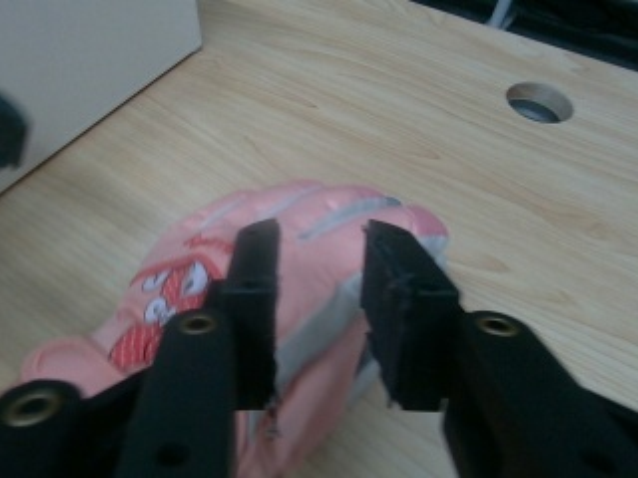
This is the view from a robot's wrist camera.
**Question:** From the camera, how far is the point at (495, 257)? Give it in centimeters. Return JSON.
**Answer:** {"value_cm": 26.4}

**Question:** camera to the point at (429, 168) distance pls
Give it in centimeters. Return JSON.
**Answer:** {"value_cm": 30.3}

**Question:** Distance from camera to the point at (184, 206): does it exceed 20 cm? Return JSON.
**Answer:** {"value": true}

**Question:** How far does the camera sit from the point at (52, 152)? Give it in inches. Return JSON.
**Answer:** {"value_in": 11.0}

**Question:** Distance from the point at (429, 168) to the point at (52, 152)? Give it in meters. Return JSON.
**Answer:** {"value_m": 0.257}

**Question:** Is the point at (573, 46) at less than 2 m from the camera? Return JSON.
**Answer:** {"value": true}

